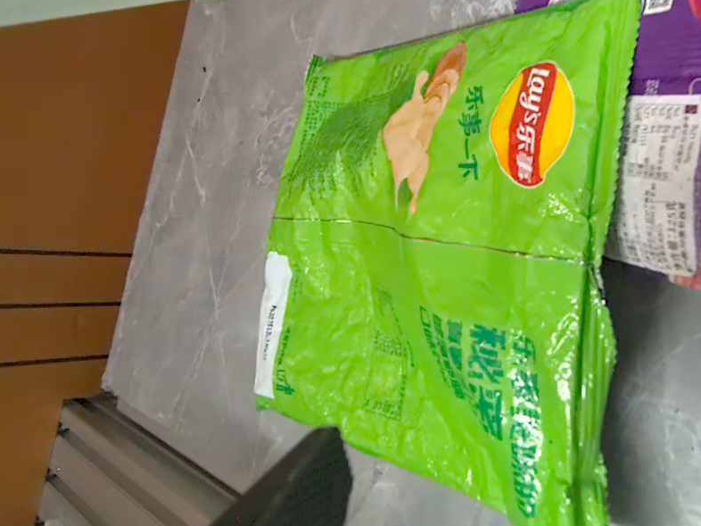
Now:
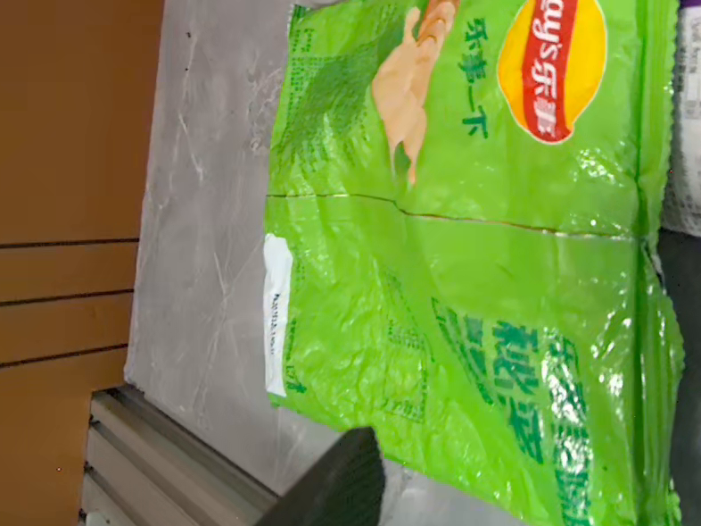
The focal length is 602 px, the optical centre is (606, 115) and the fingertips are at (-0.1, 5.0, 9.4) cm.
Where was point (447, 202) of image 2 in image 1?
[440, 229]
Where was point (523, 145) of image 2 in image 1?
[506, 187]
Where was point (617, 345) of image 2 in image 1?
[566, 342]
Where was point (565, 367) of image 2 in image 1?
[525, 361]
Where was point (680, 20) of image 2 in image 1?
[627, 104]
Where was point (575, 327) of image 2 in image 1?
[535, 328]
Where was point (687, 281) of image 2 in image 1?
[624, 305]
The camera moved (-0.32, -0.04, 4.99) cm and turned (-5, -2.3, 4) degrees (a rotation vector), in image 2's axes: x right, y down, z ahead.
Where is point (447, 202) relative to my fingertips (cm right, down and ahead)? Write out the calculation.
Same point in image 1: (440, 229)
Lens distortion: small
Without the rotation = (440, 229) rotated by (5, 2.3, -4) degrees = (474, 185)
Disparity in x = 474 - 447 = 27 px
Pixels from centre = 474 - 606 = -132 px
Depth = (focal length * move right - pixels from centre * move ahead) / disparity = (602 * (-0.32) - (-132) * 4.99) / 27 = (-192.64 - (-658.68)) / 27 = 466.04 / 27 = 17.3 cm
Right of the camera ~ -4.6 cm
Down from the camera ~ 2.3 cm
From the fingertips = (right, down, depth) - fingertips = (-4.6, 2.3, 17.3) - (-0.1, 5.0, 9.4) = (-4.5, -2.7, 7.9) cm
Would the fingertips close on that exact spot? no
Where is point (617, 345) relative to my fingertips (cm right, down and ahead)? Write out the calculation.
Same point in image 1: (566, 342)
Lens distortion: small, but non-square pixels can throw off triangulation
Estimated depth ~ 14.1 cm
Right of the camera ~ 0.3 cm
Down from the camera ~ 5.0 cm
From the fingertips = (right, down, depth) - fingertips = (0.3, 5.0, 14.1) - (-0.1, 5.0, 9.4) = (0.4, 0.0, 4.7) cm
Would the fingertips close on that exact spot? no
